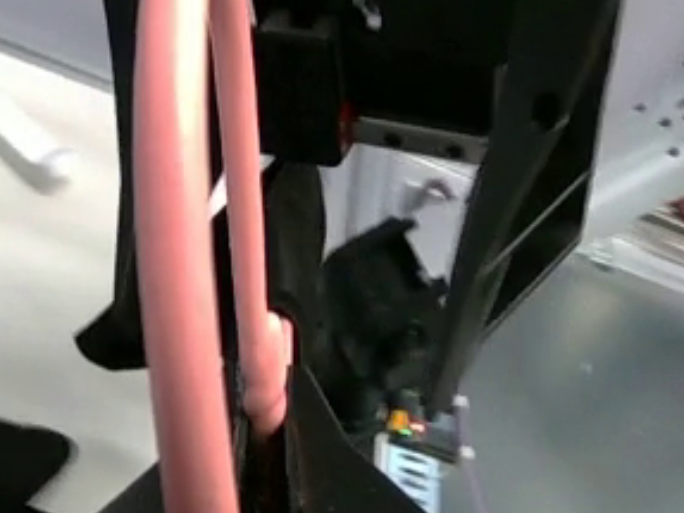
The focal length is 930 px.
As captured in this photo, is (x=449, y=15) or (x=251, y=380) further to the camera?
(x=449, y=15)

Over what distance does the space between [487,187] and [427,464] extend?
0.458 m

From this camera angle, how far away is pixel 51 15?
2.645ft

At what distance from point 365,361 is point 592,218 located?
0.153 m

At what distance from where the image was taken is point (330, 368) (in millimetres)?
588

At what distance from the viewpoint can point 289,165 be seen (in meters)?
0.300

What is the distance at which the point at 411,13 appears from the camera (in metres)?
0.244

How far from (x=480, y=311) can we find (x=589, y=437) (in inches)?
21.24

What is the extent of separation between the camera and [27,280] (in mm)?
611

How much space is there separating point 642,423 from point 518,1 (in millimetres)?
629

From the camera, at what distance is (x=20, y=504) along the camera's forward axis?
507mm

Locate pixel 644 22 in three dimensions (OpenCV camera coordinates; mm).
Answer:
(248, -192, 781)

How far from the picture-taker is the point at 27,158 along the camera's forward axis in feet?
2.147

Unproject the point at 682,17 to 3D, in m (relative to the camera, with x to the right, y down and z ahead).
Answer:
(0.277, -0.194, 0.775)

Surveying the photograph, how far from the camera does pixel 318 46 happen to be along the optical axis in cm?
26.1

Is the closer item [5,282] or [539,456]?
[5,282]

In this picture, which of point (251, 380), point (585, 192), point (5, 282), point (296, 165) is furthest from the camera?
point (5, 282)

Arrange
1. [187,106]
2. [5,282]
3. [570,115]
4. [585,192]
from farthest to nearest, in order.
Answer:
[5,282], [585,192], [570,115], [187,106]

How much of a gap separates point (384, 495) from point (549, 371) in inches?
27.51

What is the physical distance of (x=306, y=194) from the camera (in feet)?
1.008

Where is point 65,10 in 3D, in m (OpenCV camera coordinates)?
(-0.242, -0.215, 0.801)

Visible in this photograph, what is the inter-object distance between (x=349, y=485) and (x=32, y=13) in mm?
798

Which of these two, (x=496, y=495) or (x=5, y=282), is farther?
(x=496, y=495)
